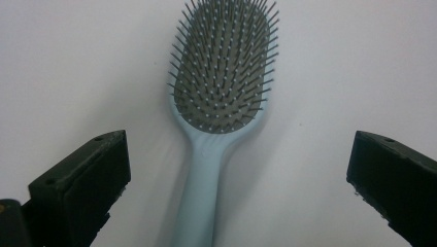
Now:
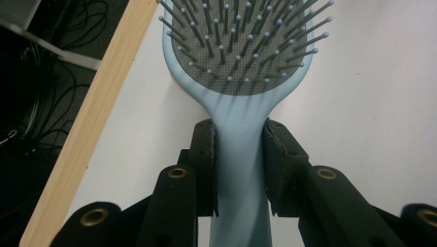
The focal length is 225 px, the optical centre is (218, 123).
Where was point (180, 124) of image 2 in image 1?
out of view
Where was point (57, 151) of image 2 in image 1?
out of view
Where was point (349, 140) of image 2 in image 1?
out of view
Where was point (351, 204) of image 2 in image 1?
on the gripper
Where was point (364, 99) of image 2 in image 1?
out of view
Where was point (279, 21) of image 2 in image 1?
moved
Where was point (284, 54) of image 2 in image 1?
moved
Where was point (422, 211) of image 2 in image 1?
on the gripper
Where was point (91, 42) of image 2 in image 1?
out of view
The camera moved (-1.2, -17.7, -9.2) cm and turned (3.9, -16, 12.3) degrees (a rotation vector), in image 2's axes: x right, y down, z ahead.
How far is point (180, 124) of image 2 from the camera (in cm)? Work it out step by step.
Match in image 1: out of view, so can't triangulate
Estimated depth ≈ 33.5 cm
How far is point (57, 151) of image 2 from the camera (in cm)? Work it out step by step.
Match in image 1: out of view, so can't triangulate
Estimated depth ≈ 132.8 cm
